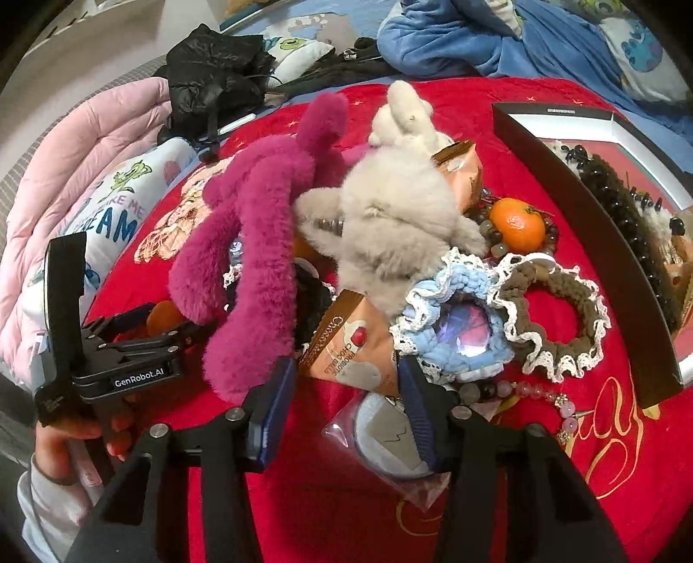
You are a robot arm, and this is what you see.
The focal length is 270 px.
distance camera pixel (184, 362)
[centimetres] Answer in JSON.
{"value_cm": 13.7}
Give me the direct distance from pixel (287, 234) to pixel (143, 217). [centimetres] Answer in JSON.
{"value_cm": 54.6}
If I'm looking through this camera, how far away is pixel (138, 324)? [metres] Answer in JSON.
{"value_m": 0.200}
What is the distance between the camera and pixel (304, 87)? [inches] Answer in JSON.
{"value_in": 27.6}
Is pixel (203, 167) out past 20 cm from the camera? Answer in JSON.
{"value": true}
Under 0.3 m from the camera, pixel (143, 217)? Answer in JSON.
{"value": false}
